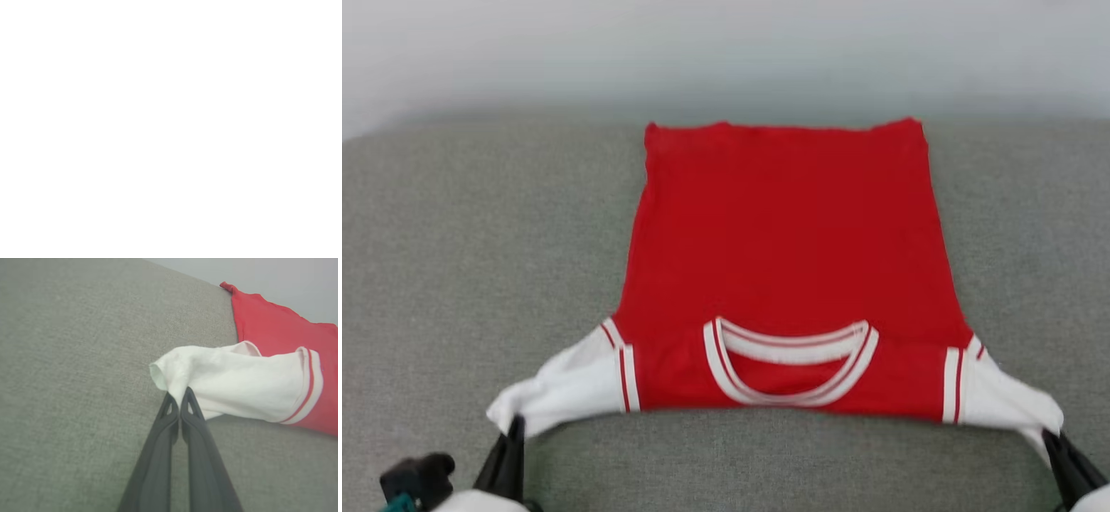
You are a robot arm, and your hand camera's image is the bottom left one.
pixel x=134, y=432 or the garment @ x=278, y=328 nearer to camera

Pixel x=134, y=432.

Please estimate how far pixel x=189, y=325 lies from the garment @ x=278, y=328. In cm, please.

Approximately 16.8 centimetres.

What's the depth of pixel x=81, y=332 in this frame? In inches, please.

Approximately 6.6 inches.

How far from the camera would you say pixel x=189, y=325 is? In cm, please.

Approximately 21.3 centimetres.

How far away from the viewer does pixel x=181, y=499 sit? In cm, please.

Approximately 11.4 centimetres.

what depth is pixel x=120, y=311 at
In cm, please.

Approximately 20.0 centimetres.

